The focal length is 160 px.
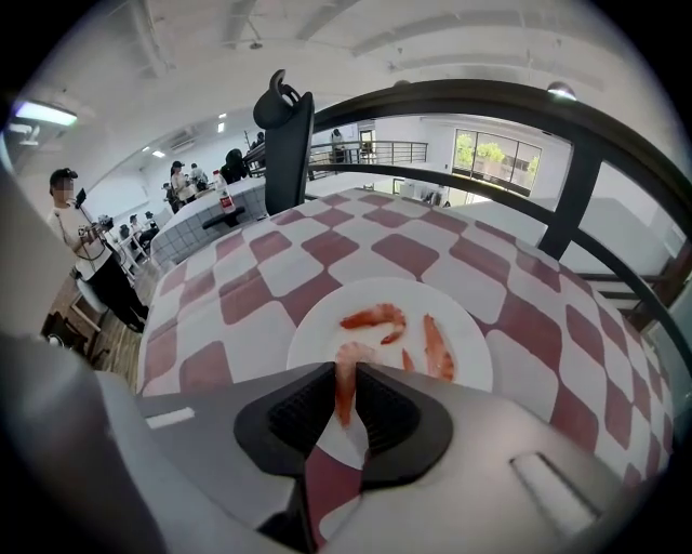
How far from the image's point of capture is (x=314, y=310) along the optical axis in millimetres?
139

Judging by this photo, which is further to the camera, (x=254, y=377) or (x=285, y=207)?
(x=285, y=207)

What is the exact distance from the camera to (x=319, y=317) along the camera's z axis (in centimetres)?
13.6

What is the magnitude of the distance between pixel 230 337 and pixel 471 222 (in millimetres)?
404

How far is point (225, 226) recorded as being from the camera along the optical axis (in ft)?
2.549

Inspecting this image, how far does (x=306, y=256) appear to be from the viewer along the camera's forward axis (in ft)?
0.731

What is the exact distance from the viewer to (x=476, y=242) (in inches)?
8.13

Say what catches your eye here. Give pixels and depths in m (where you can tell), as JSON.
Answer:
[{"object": "black curved railing", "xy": [584, 142]}, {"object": "white plate", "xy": [476, 350], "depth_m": 0.099}, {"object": "red-and-white checked table", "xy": [323, 250], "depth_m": 0.229}]

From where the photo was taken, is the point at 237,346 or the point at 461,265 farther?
the point at 461,265

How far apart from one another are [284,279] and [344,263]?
3.00 inches

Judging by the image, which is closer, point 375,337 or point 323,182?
point 375,337

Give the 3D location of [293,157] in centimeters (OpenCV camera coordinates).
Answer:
(-17.1, -39.4, 43.5)

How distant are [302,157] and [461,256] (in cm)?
48.6

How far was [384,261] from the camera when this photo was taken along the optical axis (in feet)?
0.649

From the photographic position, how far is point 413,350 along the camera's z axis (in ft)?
0.389

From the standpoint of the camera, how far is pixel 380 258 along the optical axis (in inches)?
8.01

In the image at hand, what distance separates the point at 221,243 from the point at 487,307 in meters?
0.450

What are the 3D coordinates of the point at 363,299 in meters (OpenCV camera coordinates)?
(0.015, 0.016, 0.144)
